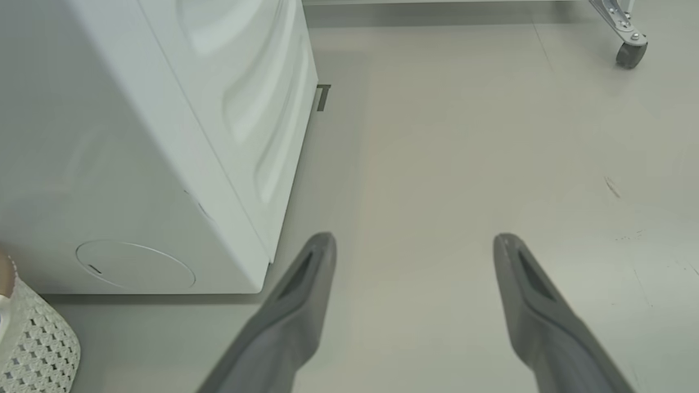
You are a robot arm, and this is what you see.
Locate the machine and estimate the distance from the camera (centimeters). [119, 119], 27.5 centimetres
Locate the caster and estimate the distance from the camera (centimeters). [629, 49], 69.1 centimetres
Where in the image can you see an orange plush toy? I can't find the orange plush toy in this picture.
Can you see the basket? yes
